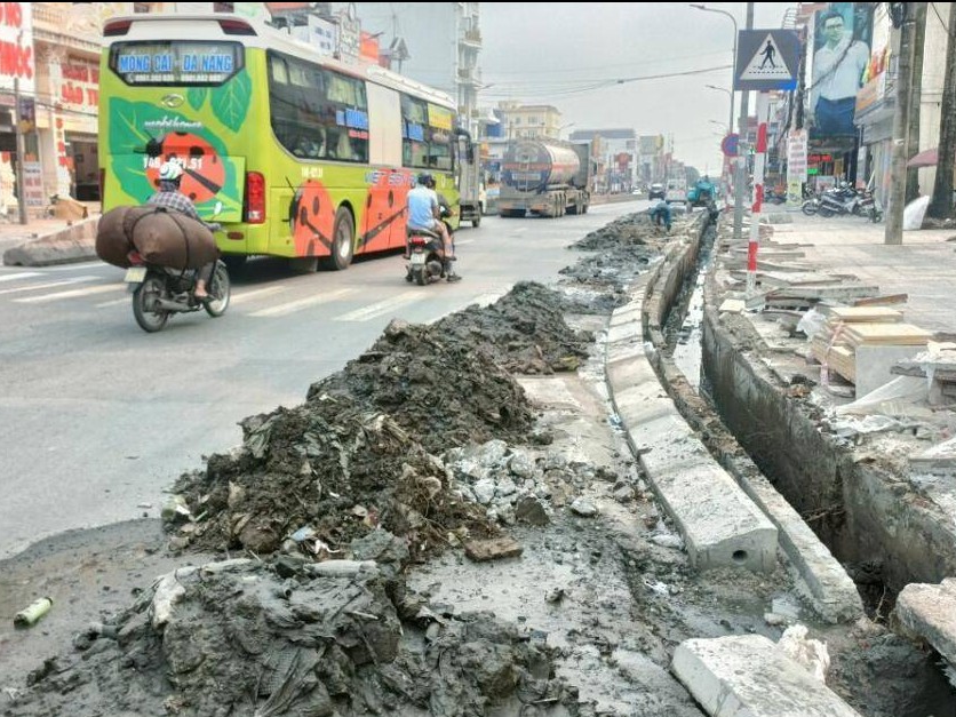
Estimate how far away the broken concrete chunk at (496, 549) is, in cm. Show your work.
Edge pixels: (463, 550), (522, 548)
Actual size ≈ 24.6 cm
Apparent size = √((522 - 463)² + (550 - 548)²) = 59 px
Focal length ≈ 950 px
Distance from the camera = focal length · actual size / apparent size = 950 · 24.6 / 59 = 396.1 cm
